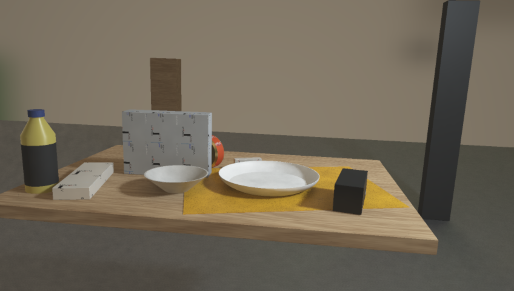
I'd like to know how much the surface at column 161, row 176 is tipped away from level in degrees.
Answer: about 41°
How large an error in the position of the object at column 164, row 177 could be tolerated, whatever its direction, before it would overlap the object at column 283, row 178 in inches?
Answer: about 1.1in
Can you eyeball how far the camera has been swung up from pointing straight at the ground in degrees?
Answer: about 78°
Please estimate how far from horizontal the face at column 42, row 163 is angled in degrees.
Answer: about 90°
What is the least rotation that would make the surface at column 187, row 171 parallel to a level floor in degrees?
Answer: about 42°
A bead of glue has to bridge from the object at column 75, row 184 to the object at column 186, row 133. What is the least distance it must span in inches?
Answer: about 1.1in
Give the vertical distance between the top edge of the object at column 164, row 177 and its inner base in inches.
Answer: about 1.3in
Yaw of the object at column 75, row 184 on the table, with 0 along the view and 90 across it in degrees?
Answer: about 7°
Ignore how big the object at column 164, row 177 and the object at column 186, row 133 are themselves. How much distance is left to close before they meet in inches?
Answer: about 1.2in
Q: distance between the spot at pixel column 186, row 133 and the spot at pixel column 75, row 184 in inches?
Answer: about 10.3in
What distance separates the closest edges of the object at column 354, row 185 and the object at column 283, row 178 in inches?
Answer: about 1.9in
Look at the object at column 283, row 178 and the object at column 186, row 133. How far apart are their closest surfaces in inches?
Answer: about 1.3in
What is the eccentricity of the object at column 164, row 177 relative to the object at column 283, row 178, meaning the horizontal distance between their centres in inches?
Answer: about 8.1in
